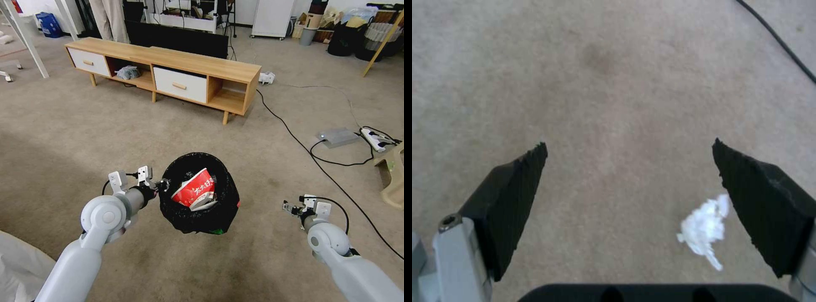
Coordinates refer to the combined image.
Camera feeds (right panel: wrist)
Tell me how much more distant the surface at (759, 134) is than the white paper wad seen at (704, 228). I need it in millimetres.
98 millimeters
Please tell me whether the surface at (424, 133) or the surface at (485, 268) is farther from the camera.
The surface at (424, 133)
Where along the depth axis is the surface at (497, 112), counting from the camera? I need it in millimetres.
355 millimeters
In three-dimensional space, how far apart are the white paper wad seen at (704, 228) and the surface at (664, 175)? I need it in millimetres.
87 millimeters
How far back from the lens is the surface at (664, 175)? I need it in millimetres.
330 millimeters
Depth-wise, which is further back, the surface at (482, 215) or the surface at (515, 139)?
The surface at (515, 139)
